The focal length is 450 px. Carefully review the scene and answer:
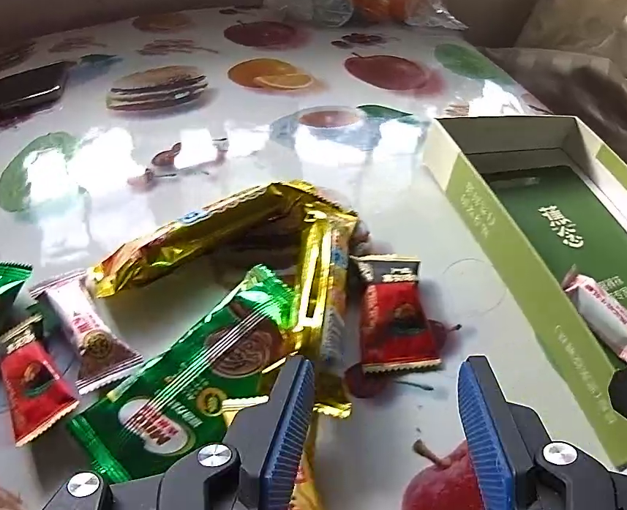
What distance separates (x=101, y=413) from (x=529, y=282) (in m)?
0.222

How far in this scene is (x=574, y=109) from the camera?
0.587 metres

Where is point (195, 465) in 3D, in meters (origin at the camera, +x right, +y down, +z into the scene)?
(-0.024, 0.040, 0.077)

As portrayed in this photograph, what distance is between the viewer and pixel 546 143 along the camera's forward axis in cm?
33.6

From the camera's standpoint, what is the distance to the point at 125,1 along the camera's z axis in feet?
1.659

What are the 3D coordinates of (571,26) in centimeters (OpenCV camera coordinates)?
(43.8, -40.9, 62.3)

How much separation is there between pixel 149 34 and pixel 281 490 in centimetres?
52.0

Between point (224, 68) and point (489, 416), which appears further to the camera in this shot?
point (224, 68)

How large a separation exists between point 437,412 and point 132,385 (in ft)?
0.449

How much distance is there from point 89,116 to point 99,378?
248 mm

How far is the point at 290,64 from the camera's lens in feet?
1.353

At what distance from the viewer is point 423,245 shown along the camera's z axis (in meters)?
0.263

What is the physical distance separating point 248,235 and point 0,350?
154 mm

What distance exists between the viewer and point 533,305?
0.222 m

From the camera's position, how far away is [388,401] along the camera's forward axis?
0.197m

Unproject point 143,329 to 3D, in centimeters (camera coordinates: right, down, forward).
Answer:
(-8.6, 3.7, 21.3)

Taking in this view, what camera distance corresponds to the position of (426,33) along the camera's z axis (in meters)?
0.509

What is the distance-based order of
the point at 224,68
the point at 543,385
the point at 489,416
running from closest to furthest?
1. the point at 489,416
2. the point at 543,385
3. the point at 224,68

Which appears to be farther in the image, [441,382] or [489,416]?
[441,382]

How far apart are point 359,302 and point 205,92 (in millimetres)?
245

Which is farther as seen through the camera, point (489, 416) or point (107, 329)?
point (107, 329)

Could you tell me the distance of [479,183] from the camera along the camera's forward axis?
25.0 centimetres

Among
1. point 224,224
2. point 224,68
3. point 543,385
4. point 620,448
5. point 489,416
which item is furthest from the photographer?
point 224,68
